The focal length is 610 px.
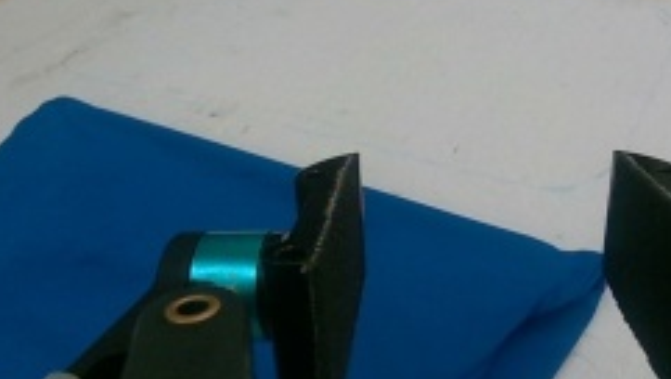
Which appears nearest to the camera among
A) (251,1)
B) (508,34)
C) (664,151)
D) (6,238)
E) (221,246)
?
(221,246)

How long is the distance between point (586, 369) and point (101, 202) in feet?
0.811

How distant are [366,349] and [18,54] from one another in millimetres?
430

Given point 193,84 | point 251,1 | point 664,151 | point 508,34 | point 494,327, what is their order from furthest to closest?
point 251,1
point 193,84
point 508,34
point 664,151
point 494,327

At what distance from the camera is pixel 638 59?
1.024 feet

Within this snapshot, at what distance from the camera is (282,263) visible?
0.260 feet

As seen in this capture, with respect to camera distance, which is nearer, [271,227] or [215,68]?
[271,227]

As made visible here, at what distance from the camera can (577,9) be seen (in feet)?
1.205

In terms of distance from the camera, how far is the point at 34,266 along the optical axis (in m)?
0.305

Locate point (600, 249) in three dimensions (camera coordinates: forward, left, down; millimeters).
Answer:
(227, -105, 24)

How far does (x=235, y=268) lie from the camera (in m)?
0.084

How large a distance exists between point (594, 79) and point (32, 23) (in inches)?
18.77

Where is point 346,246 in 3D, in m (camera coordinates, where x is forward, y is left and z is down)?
(0.098, -0.002, 0.009)

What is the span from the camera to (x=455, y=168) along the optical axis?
284 mm

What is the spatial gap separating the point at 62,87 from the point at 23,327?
0.224m

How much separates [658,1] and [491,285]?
0.251m

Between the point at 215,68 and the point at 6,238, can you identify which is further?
the point at 215,68

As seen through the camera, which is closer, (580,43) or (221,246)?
(221,246)

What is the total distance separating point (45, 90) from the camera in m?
0.454

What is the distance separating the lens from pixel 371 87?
35.6 cm

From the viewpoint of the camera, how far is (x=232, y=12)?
486mm

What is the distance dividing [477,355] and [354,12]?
0.300 meters

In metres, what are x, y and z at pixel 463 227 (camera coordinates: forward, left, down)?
(0.241, -0.052, 0.015)
